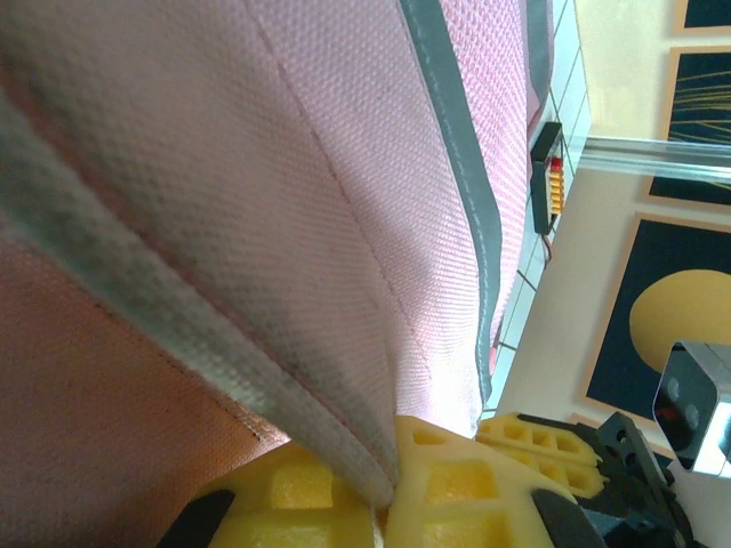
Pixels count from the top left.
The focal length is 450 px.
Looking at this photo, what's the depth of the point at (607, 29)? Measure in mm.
543 millimeters
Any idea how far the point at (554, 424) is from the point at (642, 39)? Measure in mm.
539 millimeters
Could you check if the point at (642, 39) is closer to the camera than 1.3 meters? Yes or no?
yes
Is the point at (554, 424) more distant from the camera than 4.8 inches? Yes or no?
yes
